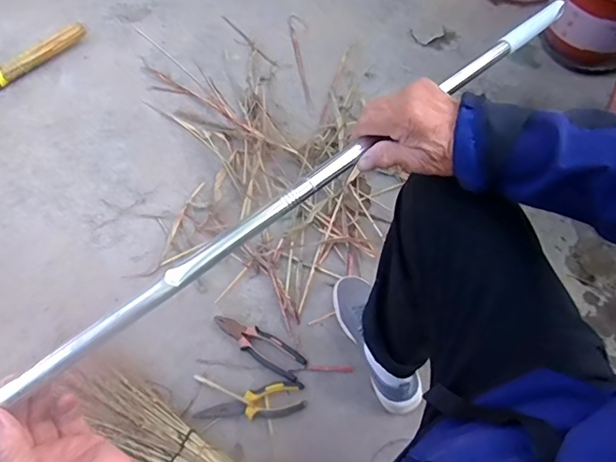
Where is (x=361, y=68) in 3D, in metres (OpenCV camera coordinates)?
(0.145, -0.440, 1.294)

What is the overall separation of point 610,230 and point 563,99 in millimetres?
996

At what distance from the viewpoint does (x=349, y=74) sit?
128.4 cm

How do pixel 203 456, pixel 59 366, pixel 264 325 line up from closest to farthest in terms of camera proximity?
pixel 59 366 → pixel 203 456 → pixel 264 325

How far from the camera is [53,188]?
109.4 centimetres

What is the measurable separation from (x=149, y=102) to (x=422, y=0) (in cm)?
88.6

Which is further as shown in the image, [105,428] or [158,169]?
[158,169]

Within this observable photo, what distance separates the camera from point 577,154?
0.409 m

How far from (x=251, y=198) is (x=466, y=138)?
0.686 meters

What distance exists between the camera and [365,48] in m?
1.347

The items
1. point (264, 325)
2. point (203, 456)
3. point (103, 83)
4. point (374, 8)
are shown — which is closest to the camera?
point (203, 456)

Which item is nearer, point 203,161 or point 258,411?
point 258,411

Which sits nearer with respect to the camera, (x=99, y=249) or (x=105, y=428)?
(x=105, y=428)

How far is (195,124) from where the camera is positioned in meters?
1.181

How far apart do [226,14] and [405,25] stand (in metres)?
0.532

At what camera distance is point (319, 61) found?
132.1 cm

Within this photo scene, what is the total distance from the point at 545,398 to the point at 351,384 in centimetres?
51.9

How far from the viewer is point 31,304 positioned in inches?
38.29

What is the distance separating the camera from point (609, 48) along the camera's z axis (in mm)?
1297

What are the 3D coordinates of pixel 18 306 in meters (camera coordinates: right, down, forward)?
(-0.587, 0.154, 0.970)

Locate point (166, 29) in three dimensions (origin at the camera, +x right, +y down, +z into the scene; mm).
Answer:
(-403, -575, 1363)

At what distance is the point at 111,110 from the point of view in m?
1.216

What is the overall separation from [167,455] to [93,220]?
1.754 feet
